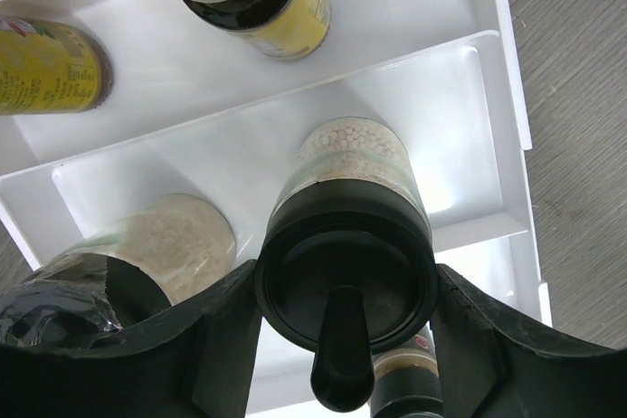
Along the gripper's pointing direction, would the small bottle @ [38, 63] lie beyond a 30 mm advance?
yes
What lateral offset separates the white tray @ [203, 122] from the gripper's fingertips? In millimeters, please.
left by 82 mm
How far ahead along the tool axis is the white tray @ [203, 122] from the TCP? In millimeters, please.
~103 mm
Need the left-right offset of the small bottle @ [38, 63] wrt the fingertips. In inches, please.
left by 5.1 in
